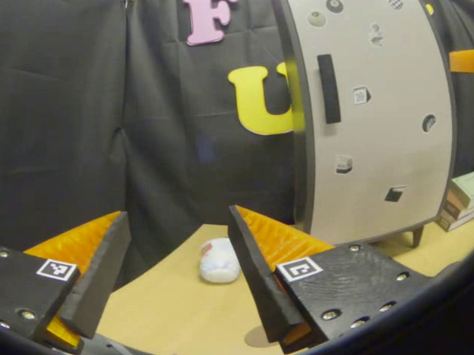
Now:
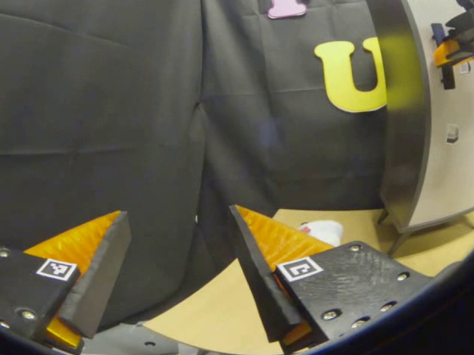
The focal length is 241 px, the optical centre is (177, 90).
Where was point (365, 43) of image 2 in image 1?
[278, 67]
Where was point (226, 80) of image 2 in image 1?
[145, 105]
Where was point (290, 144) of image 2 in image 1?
[205, 164]
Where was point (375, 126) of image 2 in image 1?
[285, 148]
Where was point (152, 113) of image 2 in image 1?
[72, 138]
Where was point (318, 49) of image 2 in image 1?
[232, 75]
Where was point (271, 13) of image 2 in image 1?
[189, 40]
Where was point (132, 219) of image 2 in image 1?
hidden
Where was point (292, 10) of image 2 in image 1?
[210, 36]
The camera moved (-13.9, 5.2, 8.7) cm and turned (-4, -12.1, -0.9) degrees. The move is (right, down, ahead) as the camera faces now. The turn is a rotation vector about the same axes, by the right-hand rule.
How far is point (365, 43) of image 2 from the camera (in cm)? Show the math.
Match in image 1: (278, 67)
Lens distortion: too large to triangulate
Depth by eye ≈ 77.6 cm
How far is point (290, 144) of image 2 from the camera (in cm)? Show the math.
Match in image 1: (205, 164)
Lens distortion: too large to triangulate
Depth by eye ≈ 92.0 cm
